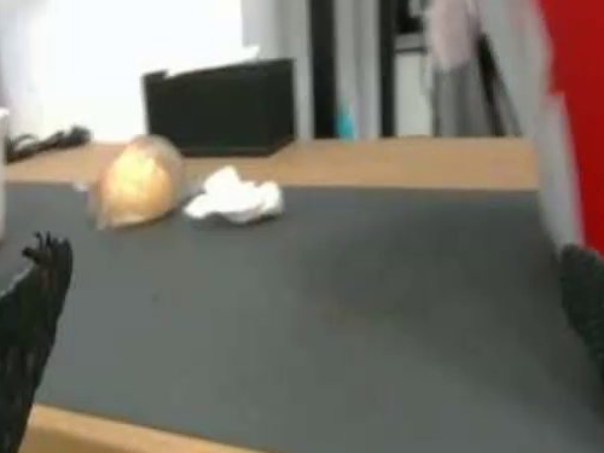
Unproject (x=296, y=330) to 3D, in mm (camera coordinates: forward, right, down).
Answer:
(345, -4, 46)

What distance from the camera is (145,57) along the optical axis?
101.0cm

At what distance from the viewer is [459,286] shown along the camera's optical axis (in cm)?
38.0

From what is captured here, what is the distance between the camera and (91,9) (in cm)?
102.5

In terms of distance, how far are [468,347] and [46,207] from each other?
0.521 m

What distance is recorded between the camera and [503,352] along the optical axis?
0.306m

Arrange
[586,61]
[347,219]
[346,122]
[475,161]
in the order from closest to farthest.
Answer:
[586,61] < [347,219] < [475,161] < [346,122]

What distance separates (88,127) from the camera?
1087 mm

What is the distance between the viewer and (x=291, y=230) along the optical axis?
0.510 meters

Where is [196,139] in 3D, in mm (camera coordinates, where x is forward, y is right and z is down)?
(855, -155, -95)

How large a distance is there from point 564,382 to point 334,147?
1.911ft

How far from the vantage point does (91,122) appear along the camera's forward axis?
1080 millimetres

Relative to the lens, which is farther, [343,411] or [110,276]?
[110,276]

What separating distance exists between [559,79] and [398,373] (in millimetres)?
125

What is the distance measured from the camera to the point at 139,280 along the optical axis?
0.433m

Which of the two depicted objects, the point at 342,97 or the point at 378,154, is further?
the point at 342,97

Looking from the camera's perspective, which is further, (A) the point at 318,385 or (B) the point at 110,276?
(B) the point at 110,276

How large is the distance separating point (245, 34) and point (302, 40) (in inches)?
9.54

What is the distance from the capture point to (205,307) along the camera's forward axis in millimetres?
384

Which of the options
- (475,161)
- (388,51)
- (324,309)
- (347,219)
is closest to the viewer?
(324,309)

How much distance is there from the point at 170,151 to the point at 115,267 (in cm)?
16.5

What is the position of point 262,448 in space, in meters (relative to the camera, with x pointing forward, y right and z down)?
(0.249, -0.017, 0.071)

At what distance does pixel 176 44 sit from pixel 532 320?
0.780 meters
